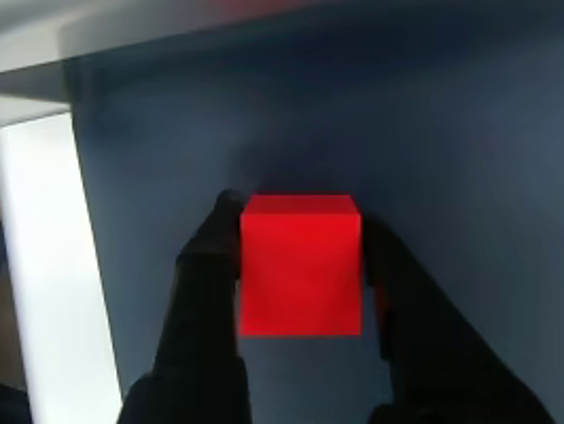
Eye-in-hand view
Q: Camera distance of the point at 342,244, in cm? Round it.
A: Roughly 13 centimetres from the viewpoint.
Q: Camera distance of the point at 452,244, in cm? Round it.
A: Roughly 16 centimetres from the viewpoint.
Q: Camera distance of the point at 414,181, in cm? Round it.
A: Roughly 15 centimetres from the viewpoint.
